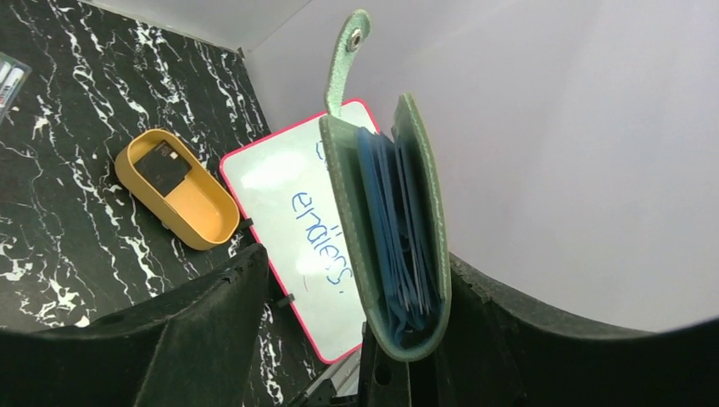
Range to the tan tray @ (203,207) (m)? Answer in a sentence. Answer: The estimated depth of the tan tray @ (203,207) from the camera is 0.593 m.
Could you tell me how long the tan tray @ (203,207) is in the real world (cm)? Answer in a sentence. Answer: Measured along its longest side, the tan tray @ (203,207) is about 19.1 cm.
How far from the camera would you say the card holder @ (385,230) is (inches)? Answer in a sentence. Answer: The depth of the card holder @ (385,230) is 4.1 in.
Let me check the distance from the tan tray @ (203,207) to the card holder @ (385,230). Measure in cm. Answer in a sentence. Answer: The card holder @ (385,230) lies at a distance from the tan tray @ (203,207) of about 54.9 cm.
